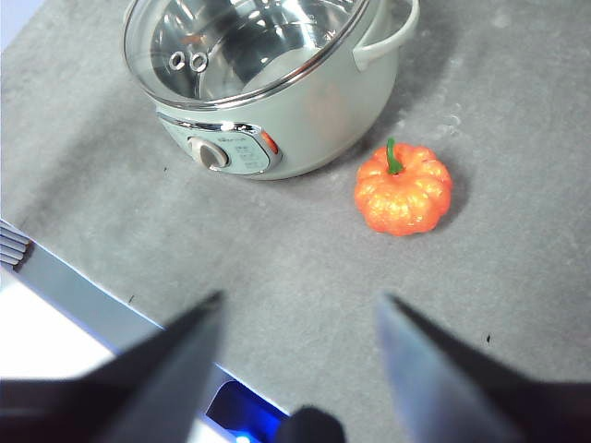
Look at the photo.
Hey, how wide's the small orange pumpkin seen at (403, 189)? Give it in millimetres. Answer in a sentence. The true width of the small orange pumpkin seen at (403, 189) is 80 millimetres.
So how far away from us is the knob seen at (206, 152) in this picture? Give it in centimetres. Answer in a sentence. Looking through the camera, the knob seen at (206, 152) is about 37.4 centimetres away.
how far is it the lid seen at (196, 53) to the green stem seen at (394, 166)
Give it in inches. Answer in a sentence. The green stem seen at (394, 166) lies at a distance from the lid seen at (196, 53) of about 10.7 inches.
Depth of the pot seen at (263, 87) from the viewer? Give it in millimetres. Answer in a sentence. The pot seen at (263, 87) lies at roughly 314 millimetres from the camera.
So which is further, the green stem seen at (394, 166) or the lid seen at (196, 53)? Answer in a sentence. In terms of distance to the camera, between the green stem seen at (394, 166) and the lid seen at (196, 53) the larger belongs to the lid.
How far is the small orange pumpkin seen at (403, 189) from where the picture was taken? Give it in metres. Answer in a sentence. From the lens, the small orange pumpkin seen at (403, 189) is about 0.341 metres away.
